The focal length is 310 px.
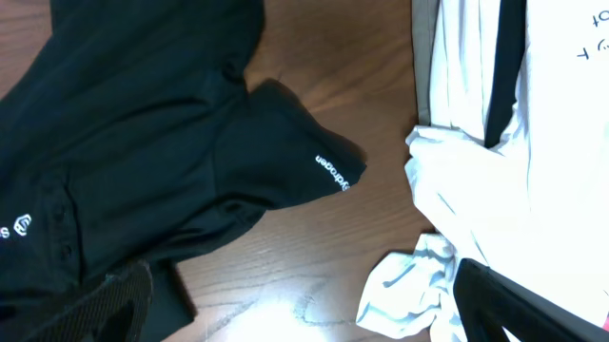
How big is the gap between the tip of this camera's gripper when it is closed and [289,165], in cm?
25.2

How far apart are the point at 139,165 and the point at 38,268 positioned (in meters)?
0.162

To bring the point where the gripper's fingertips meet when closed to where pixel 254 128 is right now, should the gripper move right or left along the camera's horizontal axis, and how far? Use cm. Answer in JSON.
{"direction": "left", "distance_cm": 5.3}

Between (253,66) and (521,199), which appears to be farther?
(253,66)

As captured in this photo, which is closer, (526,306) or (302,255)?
(526,306)

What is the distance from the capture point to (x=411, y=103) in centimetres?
34.3

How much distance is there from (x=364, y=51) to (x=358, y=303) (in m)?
0.279

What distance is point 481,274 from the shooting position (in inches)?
3.25

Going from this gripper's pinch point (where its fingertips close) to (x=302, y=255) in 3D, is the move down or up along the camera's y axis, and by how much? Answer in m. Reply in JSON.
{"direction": "down", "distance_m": 0.059}

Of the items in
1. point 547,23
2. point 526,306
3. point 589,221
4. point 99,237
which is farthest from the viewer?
point 99,237

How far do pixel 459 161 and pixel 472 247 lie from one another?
3.25 inches

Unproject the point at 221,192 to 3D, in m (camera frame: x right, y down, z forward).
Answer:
(-0.089, 0.025, 0.344)

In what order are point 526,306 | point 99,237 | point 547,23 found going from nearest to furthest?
point 526,306 < point 547,23 < point 99,237

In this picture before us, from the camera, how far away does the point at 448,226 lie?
11.96 inches

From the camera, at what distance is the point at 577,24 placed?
0.999 ft

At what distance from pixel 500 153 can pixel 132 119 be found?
0.391 m

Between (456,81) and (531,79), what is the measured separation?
2.65 inches

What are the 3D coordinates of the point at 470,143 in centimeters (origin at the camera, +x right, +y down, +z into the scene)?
(16.4, -2.5, 29.9)

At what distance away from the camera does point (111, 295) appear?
7.6 cm

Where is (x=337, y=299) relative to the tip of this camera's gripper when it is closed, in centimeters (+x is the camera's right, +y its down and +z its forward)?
(3.9, 10.6, 23.9)

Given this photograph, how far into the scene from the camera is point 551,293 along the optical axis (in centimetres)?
28.0

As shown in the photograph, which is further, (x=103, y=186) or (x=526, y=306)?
(x=103, y=186)

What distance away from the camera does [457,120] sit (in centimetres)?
31.2

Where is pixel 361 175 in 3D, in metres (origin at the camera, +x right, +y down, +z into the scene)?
(0.065, 0.006, 0.337)

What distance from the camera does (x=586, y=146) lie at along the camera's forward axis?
28.5 cm

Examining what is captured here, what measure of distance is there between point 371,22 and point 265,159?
0.649 ft

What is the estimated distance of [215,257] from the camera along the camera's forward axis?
1.120ft
